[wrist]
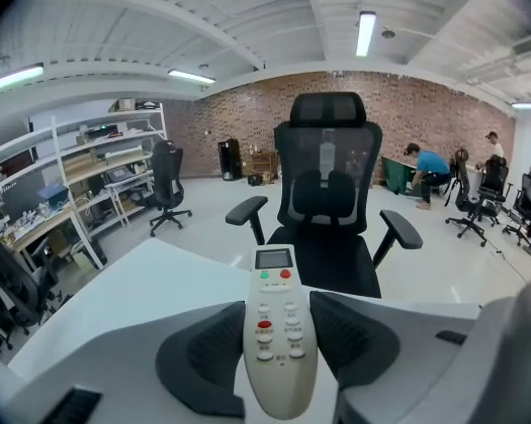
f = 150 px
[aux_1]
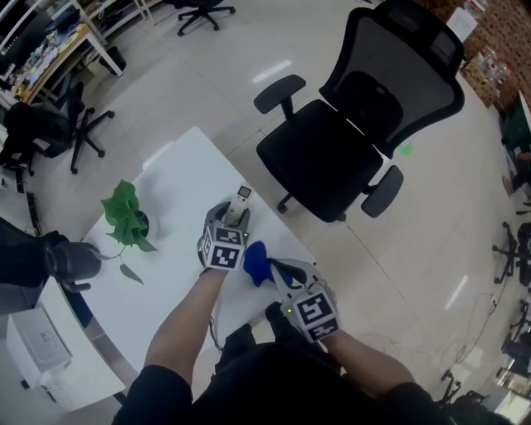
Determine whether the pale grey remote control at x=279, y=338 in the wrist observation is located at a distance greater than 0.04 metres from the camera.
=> yes
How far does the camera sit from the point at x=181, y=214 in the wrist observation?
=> ~2.23 metres
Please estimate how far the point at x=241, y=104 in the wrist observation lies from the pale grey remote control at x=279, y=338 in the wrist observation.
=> ~4.28 metres
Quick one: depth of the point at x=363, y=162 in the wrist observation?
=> ~0.61 metres
